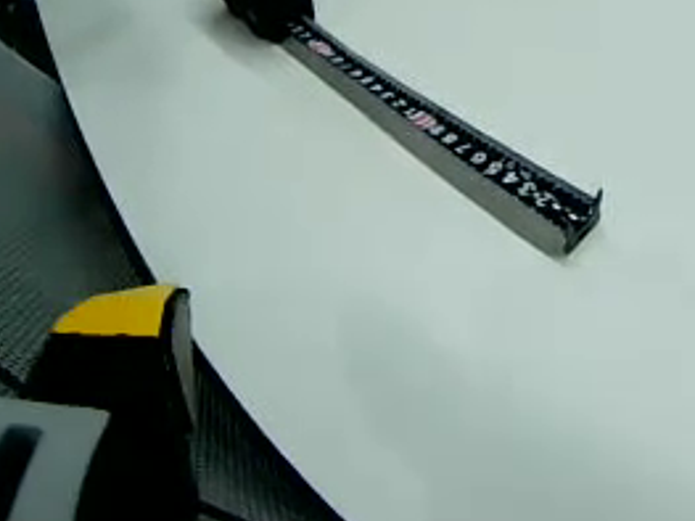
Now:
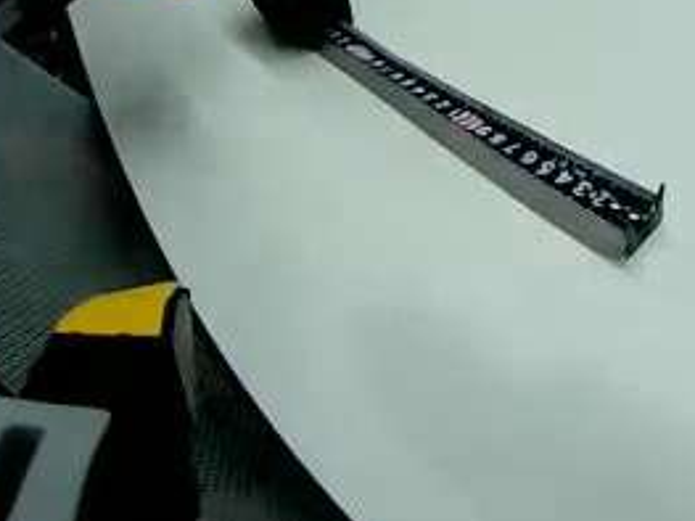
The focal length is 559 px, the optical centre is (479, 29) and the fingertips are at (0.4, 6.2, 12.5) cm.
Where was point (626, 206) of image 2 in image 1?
[567, 207]
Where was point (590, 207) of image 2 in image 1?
[534, 207]
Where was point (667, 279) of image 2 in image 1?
[605, 277]
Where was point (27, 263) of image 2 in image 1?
out of view
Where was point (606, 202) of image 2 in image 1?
[548, 202]
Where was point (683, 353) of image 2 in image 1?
[618, 346]
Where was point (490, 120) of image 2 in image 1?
[443, 120]
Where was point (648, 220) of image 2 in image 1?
[586, 221]
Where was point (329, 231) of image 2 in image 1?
[290, 220]
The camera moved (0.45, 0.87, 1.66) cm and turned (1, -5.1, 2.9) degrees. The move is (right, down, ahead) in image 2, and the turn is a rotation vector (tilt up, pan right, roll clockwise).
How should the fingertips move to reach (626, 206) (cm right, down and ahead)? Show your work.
Same point in image 1: (567, 207)
Lens distortion: too large to triangulate
Depth ≈ 20.6 cm
Right of the camera ≈ 5.8 cm
Down from the camera ≈ 6.9 cm
Offset = (right, down, depth) − fingertips = (5.8, 6.9, 20.6) − (0.4, 6.2, 12.5) = (5.4, 0.7, 8.1) cm
If I closed now, would that point be between the fingertips? no
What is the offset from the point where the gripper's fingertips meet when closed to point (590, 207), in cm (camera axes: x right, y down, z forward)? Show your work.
Same point in image 1: (534, 207)
Lens distortion: small
Corrected for the turn = (534, 207) rotated by (-1, 5.1, -2.9) degrees = (595, 216)
Disparity in y = 216 − 207 = 9 px, too small to triangulate
Depth ≈ 21.2 cm
Right of the camera ≈ 4.4 cm
Down from the camera ≈ 7.1 cm
Offset = (right, down, depth) − fingertips = (4.4, 7.1, 21.2) − (0.4, 6.2, 12.5) = (4.0, 0.9, 8.7) cm
If I closed now, would that point be between the fingertips? no
